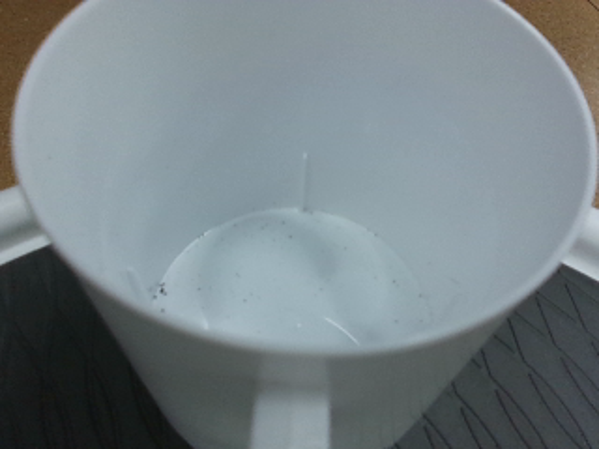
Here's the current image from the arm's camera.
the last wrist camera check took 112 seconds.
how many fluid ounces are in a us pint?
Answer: there are 16 us fluid ounces in a us pint.
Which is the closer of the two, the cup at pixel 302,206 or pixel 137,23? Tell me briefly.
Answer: Pixel 137,23 is closer to the camera.
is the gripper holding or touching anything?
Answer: i can't tell, since no part in view is clearly a gripper finger.
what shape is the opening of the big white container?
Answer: it's round, though it looks a bit oval from this angle.
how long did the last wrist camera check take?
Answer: 112 seconds
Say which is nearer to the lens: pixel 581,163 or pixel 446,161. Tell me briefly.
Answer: The closer one is pixel 581,163.
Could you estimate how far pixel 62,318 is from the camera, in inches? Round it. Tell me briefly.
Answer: Depth: 6 in.
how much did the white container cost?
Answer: i can't tell the price from a photo.
